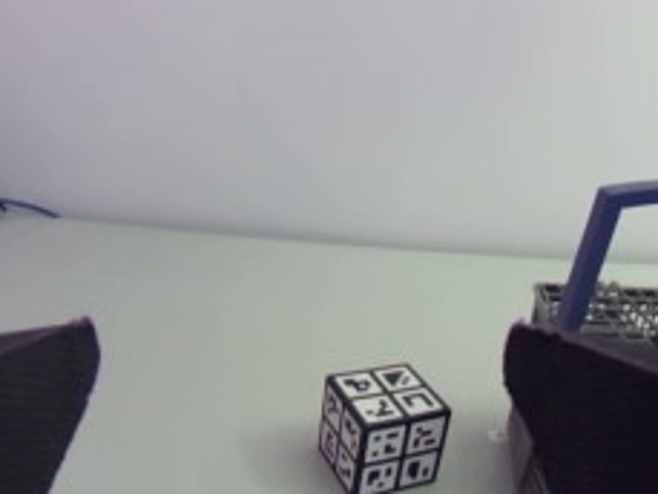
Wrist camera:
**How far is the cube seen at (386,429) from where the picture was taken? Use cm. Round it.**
37

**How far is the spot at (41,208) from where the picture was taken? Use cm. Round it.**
80

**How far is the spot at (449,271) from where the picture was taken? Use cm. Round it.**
75

